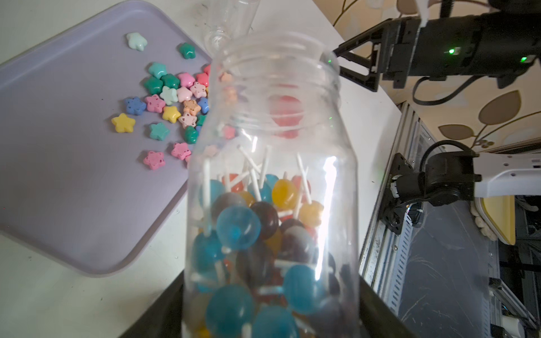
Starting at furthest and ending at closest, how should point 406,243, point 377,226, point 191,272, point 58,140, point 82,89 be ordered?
point 406,243 > point 377,226 > point 82,89 > point 58,140 > point 191,272

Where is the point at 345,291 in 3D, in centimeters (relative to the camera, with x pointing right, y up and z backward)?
(2.9, -4.5, -7.3)

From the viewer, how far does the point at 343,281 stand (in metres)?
0.066

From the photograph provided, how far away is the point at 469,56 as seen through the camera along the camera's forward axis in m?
0.208

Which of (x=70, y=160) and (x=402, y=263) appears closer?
(x=70, y=160)

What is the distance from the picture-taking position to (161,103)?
0.258 meters

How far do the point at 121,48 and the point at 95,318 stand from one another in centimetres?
30.9

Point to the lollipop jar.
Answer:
(272, 164)

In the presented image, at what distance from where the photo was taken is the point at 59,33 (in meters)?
0.236

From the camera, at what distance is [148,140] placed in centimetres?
24.9

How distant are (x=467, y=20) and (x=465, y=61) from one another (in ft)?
0.126

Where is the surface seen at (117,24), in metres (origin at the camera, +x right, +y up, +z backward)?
(-0.216, 0.191, -0.267)

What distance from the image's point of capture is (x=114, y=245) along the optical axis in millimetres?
213

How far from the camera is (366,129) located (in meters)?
0.477

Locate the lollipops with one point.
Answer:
(238, 228)

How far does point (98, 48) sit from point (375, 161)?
0.549 m

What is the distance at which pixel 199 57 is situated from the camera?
31.1cm

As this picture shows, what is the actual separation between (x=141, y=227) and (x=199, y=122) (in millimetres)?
147

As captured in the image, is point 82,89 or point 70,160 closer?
point 70,160
